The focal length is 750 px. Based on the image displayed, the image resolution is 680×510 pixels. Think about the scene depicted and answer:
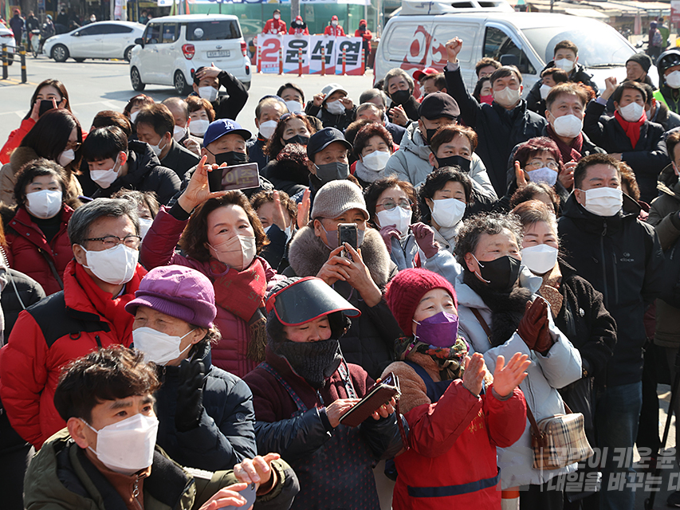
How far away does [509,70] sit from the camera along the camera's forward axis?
7.33m

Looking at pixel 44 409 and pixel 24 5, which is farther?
pixel 24 5

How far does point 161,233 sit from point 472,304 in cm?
165

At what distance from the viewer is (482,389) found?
3.30 metres

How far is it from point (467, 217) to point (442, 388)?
2640mm

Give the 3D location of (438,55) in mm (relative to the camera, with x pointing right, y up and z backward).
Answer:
(1780, 3595, -13407)

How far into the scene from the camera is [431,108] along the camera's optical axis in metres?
6.35

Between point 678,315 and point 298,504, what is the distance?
10.7 ft

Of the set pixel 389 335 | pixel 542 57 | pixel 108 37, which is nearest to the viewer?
pixel 389 335

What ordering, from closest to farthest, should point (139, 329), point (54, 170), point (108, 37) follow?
point (139, 329) → point (54, 170) → point (108, 37)

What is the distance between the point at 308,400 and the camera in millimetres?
3019

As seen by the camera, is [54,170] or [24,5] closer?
[54,170]

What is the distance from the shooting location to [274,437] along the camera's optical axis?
2.82 metres

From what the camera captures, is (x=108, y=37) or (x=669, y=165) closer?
(x=669, y=165)

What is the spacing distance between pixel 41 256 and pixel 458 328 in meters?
2.41

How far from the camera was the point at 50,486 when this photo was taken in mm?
2271

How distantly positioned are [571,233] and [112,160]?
121 inches

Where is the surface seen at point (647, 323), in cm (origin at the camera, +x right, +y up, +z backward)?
(223, -50, -536)

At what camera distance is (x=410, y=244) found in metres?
4.61

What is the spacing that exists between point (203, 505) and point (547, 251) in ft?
8.19

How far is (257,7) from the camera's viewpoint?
3445 centimetres

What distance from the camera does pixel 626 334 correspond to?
445 cm

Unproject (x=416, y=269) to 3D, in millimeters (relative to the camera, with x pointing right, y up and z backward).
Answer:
(362, -70, -3525)
